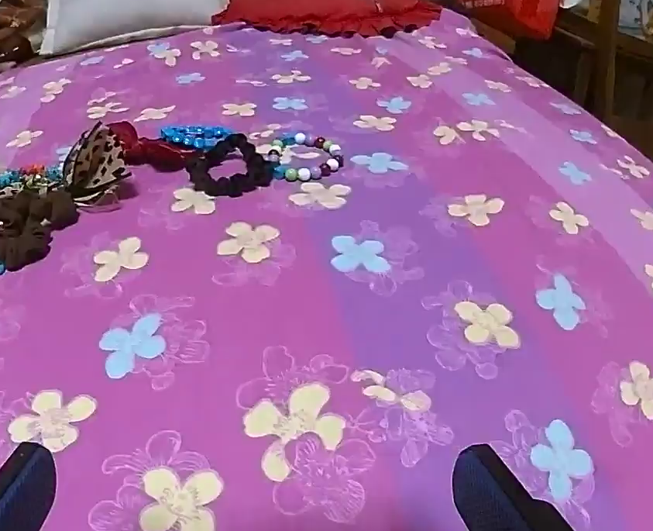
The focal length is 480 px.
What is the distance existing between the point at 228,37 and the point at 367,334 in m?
0.616

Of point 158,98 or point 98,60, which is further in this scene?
point 98,60

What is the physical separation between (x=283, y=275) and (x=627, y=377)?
21.8 cm

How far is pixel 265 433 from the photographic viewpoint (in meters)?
0.201

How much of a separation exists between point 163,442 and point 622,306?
0.971ft

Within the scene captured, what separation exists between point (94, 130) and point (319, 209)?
17.1 centimetres

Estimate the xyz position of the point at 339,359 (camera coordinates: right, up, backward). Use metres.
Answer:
(0.007, -0.047, -0.236)

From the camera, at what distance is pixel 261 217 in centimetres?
32.4

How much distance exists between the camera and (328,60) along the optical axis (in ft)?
2.014

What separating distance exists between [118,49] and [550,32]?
0.983 meters

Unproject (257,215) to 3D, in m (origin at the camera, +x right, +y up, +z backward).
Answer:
(-0.047, 0.035, -0.326)

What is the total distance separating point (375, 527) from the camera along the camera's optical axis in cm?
17.1

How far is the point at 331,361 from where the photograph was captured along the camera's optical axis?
235 mm

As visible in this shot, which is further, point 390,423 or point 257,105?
point 257,105

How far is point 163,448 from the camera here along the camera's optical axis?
190 mm

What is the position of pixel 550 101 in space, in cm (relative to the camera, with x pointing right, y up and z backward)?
(31.3, 22.8, -57.9)

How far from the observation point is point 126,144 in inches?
14.43

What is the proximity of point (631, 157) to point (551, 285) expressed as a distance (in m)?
0.323

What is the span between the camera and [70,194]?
0.315 m

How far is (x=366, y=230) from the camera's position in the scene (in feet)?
1.045

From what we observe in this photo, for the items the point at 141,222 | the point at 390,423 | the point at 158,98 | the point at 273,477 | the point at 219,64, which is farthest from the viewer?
the point at 219,64

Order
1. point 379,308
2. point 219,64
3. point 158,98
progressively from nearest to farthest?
point 379,308, point 158,98, point 219,64

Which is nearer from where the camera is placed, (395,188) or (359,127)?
(395,188)
